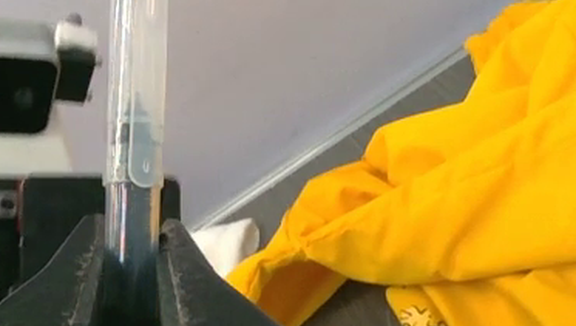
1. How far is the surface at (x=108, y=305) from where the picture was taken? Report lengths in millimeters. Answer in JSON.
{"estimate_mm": 106}
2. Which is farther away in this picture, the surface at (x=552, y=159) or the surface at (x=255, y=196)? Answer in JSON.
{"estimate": "surface at (x=255, y=196)"}
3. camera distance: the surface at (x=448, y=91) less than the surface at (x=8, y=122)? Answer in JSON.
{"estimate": false}
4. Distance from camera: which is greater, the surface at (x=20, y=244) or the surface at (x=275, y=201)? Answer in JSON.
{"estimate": "surface at (x=275, y=201)"}
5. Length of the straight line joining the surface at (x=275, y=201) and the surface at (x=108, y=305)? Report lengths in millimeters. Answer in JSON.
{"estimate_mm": 666}
